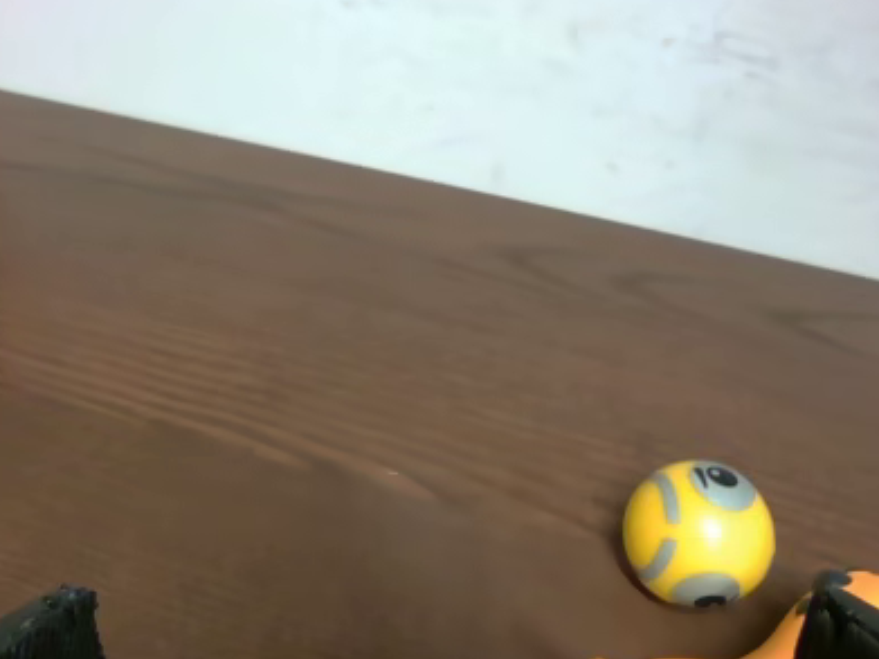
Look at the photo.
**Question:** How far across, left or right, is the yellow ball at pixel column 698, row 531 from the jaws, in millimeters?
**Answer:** About 97 mm to the right.

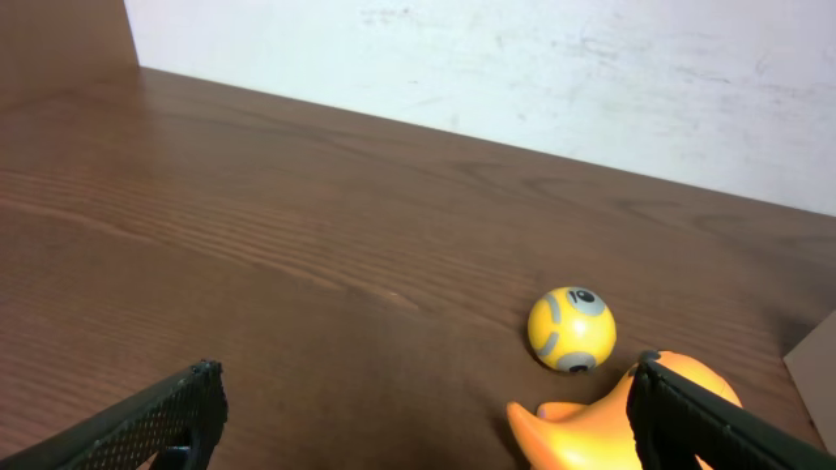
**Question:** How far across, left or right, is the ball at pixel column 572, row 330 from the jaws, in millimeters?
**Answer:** About 98 mm to the right.

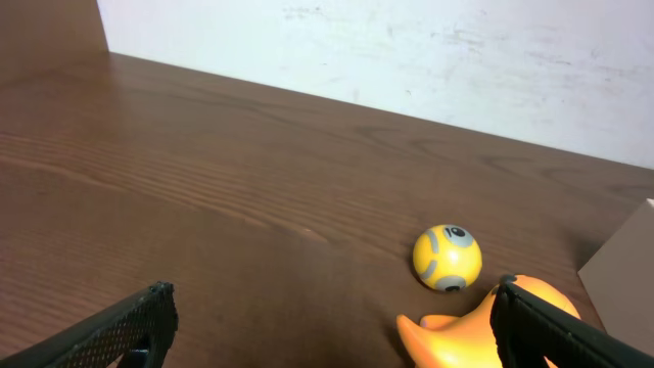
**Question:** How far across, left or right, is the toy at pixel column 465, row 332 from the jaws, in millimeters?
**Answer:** About 88 mm to the right.

